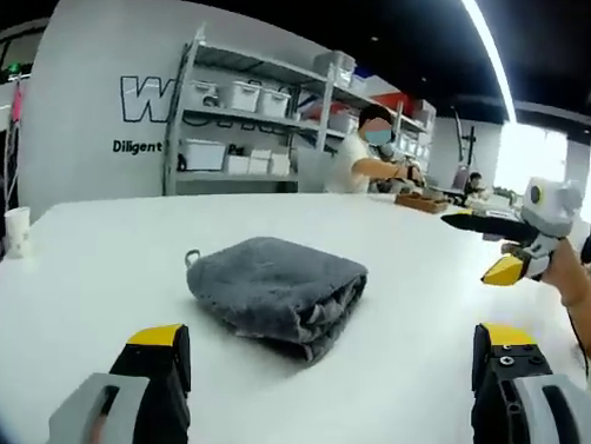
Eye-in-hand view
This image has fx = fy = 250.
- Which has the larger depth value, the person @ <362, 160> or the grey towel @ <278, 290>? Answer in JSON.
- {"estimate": "person"}
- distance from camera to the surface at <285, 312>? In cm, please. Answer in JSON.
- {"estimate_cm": 21}
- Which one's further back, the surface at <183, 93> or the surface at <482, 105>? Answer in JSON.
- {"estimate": "surface at <482, 105>"}
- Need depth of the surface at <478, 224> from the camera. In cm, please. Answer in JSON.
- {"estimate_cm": 28}
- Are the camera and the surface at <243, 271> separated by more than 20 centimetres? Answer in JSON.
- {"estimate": true}
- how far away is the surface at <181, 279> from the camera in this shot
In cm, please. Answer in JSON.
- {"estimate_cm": 35}
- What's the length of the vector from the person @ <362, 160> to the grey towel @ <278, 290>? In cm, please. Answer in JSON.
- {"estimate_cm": 138}
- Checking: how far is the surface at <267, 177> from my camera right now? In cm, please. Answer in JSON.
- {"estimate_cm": 252}
